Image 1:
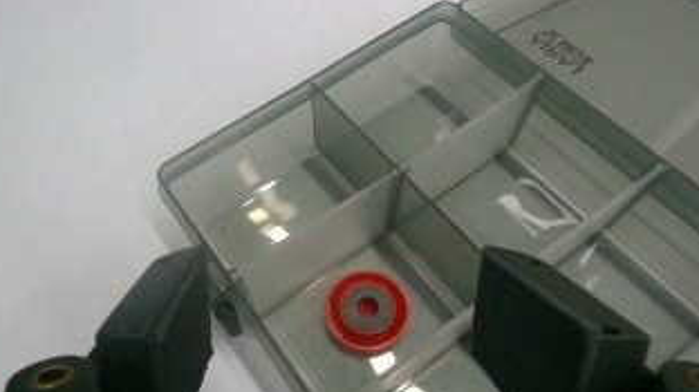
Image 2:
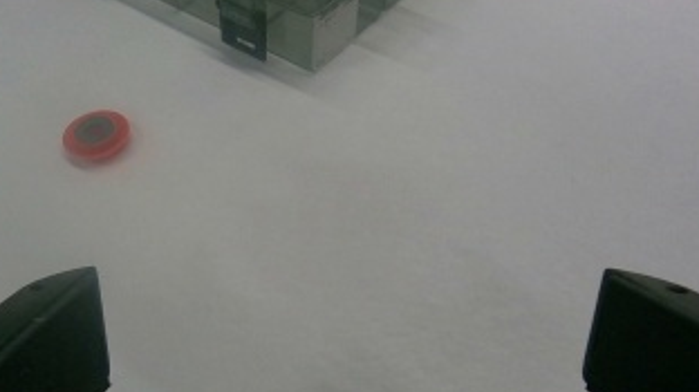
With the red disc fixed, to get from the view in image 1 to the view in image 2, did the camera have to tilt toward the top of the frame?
no
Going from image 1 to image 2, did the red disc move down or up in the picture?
up
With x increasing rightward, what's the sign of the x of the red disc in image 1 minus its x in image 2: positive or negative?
positive
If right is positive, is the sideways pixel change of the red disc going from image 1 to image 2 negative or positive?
negative
